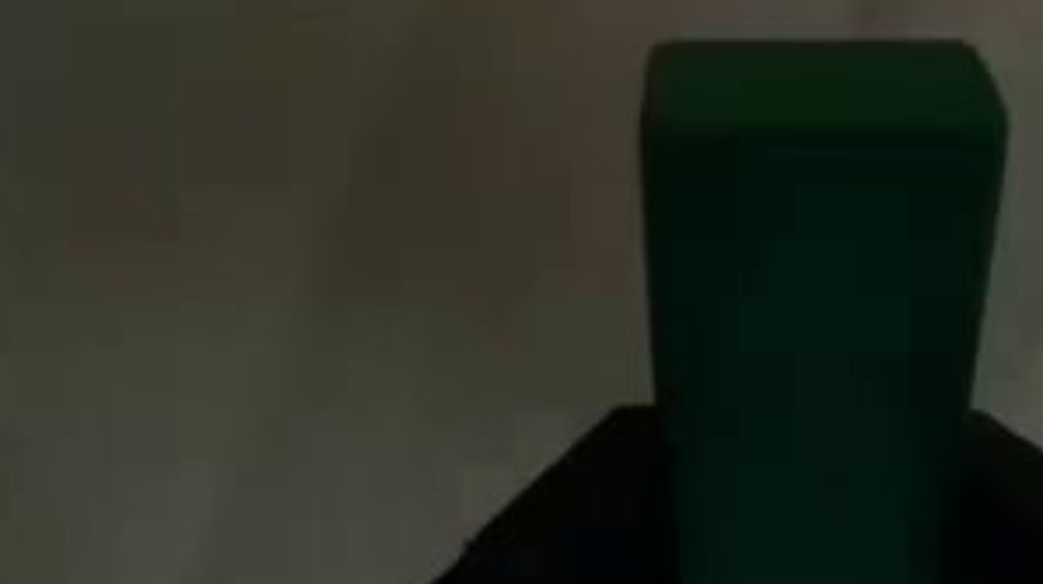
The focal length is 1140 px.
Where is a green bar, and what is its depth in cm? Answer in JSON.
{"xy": [817, 138], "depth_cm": 7.5}
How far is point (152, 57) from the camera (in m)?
0.112
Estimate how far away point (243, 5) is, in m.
0.113
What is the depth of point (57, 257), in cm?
11.7
